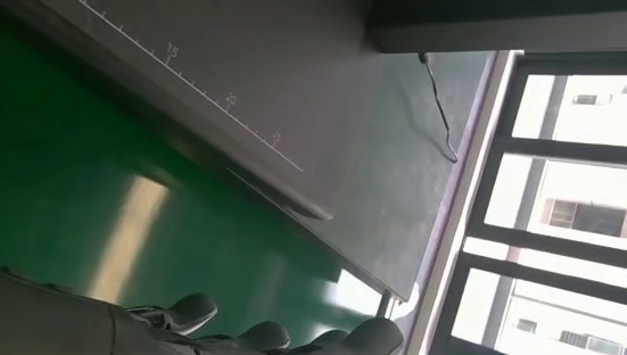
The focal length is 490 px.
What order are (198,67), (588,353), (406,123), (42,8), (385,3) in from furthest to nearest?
(588,353) → (406,123) → (385,3) → (198,67) → (42,8)

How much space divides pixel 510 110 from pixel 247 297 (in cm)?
278.0

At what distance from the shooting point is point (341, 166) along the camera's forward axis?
405 mm

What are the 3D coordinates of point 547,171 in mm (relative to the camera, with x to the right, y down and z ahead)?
(1310, -30, 2881)

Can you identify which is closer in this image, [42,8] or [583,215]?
[42,8]

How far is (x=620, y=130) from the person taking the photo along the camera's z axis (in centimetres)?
282.2

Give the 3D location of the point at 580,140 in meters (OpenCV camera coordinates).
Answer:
(1.479, -0.201, 2.874)

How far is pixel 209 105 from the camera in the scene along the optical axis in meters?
0.279

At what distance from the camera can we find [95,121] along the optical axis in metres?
0.279

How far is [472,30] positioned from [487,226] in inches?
104.10

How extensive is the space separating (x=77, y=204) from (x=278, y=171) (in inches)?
5.16

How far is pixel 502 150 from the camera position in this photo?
9.567 feet

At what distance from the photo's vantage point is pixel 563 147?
2863 millimetres

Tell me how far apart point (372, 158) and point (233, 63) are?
0.244 m

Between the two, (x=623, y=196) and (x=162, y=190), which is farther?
(x=623, y=196)

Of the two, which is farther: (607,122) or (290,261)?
(607,122)

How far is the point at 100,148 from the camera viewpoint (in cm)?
28.6

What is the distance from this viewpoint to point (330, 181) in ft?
1.295

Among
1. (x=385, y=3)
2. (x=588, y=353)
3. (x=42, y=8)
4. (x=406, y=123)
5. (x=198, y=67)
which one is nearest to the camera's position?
(x=42, y=8)

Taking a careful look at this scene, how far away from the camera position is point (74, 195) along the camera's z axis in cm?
27.7

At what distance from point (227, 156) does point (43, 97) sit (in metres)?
0.109

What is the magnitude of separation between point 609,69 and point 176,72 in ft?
10.737

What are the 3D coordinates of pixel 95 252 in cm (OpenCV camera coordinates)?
(-13.8, 4.7, 29.6)
